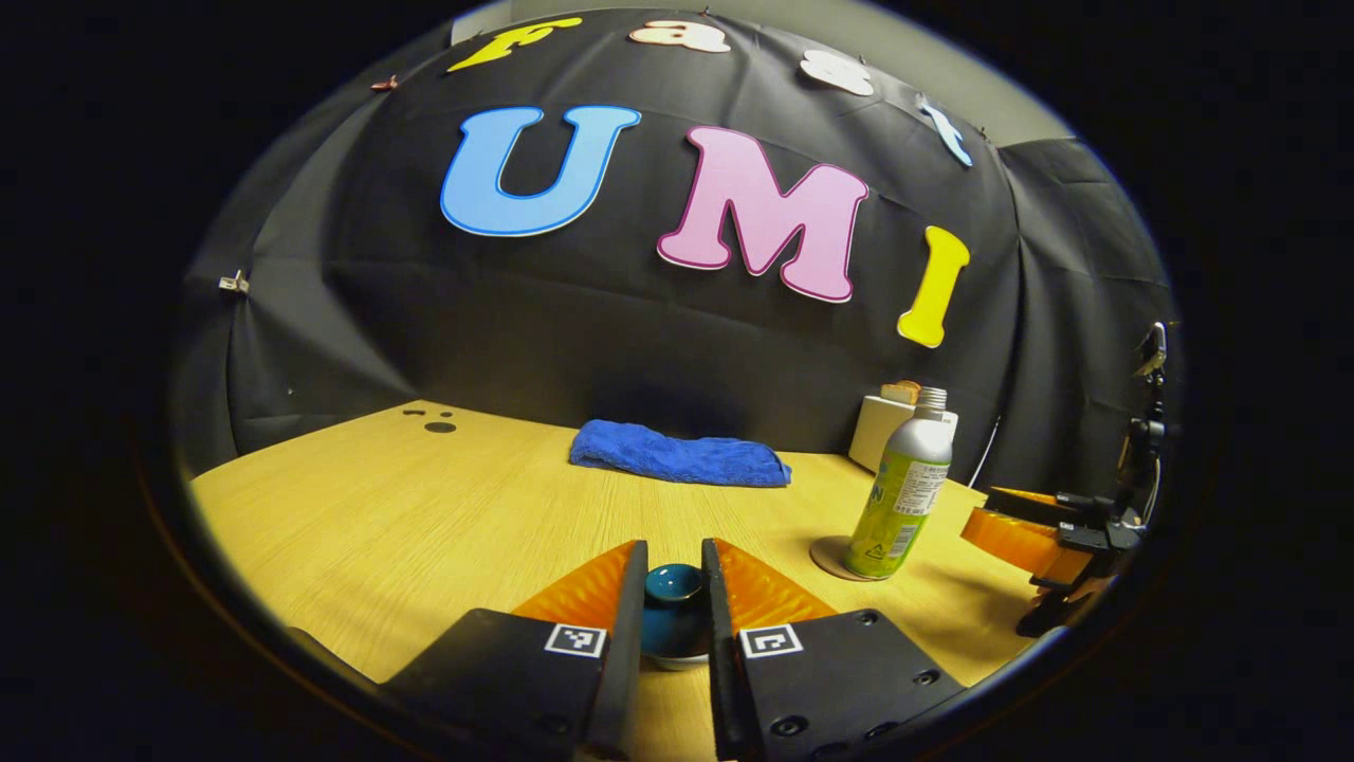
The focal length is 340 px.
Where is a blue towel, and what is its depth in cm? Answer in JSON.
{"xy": [614, 446], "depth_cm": 47.0}
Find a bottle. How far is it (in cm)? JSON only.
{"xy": [914, 464], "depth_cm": 20.4}
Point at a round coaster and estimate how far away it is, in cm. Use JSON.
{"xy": [829, 546], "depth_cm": 28.0}
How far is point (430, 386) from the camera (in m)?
0.537
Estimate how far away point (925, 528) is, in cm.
31.6
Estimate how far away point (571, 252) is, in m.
0.481
